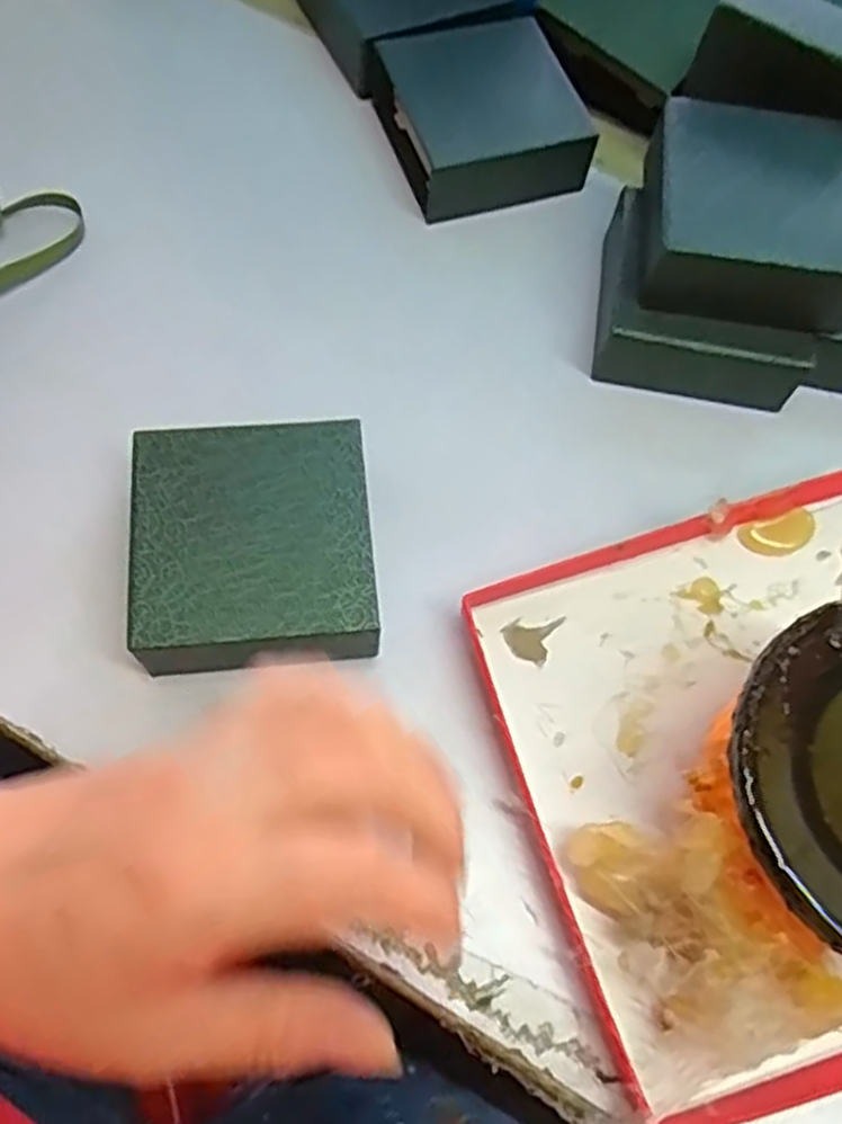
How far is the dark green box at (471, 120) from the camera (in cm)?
44.7
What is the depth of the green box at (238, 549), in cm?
33.2
